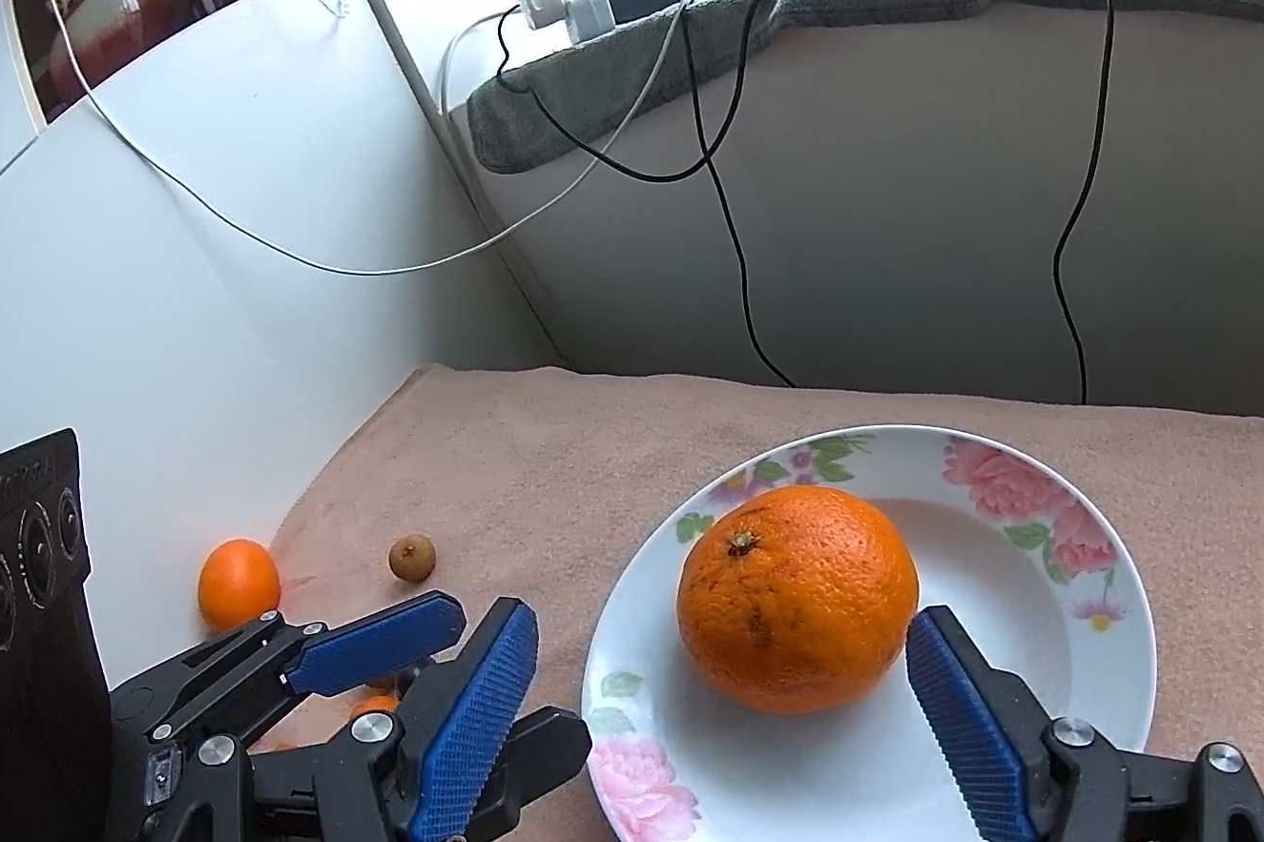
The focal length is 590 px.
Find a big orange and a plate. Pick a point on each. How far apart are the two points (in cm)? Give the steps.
Big orange: at (796, 596), depth ≈ 14.8 cm
Plate: at (806, 832), depth ≈ 14.5 cm
Difference across the image ≈ 7.5 cm
Depth difference = 14.8 - 14.5 = 0.3 cm
Total distance = √(difference across the image² + depth difference²) = √(7.5² + 0.3²) = 7.5 cm
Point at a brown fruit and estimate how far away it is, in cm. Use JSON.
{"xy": [414, 558], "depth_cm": 28.0}
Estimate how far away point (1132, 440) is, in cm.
20.6
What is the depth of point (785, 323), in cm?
43.8
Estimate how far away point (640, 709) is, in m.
0.178
